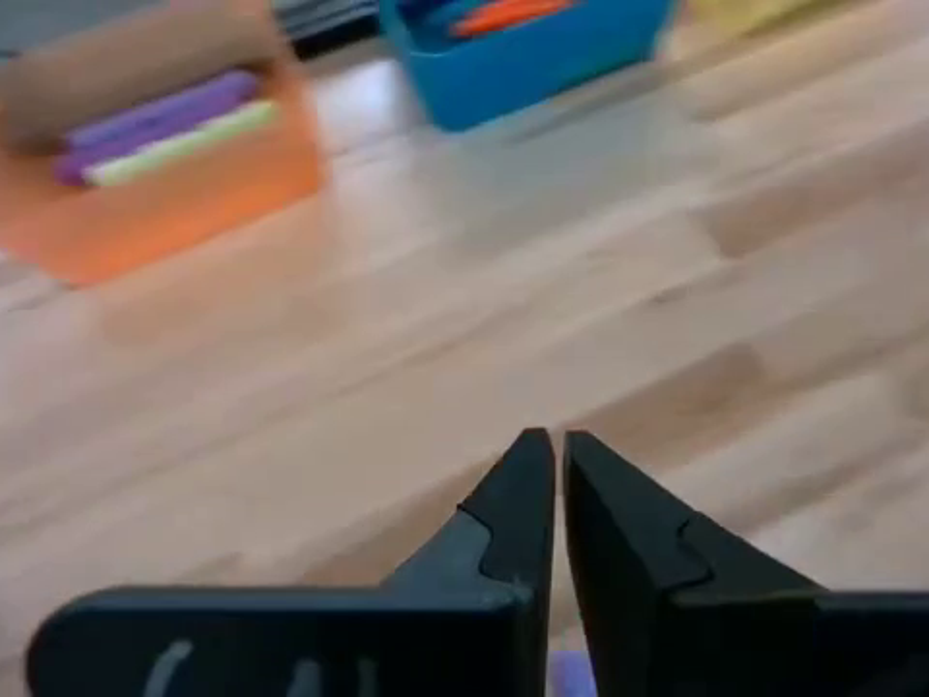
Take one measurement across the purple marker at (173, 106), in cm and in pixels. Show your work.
Physical size: about 12.5 cm
Opposite edges: (66, 143), (257, 79)
Size in the image = sqrt((257 - 66)^2 + (143 - 79)^2) = 201 px
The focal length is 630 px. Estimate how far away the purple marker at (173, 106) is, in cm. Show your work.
Depth = focal length * physical size / size in the image = 630 * 12.5 / 201 = 39.2 cm
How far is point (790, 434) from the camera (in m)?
0.32
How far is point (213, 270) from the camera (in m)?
0.37
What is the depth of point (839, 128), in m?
0.40
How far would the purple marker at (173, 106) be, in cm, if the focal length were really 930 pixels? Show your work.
Depth = focal length * physical size / size in the image = 930 * 12.5 / 201 = 57.8 cm
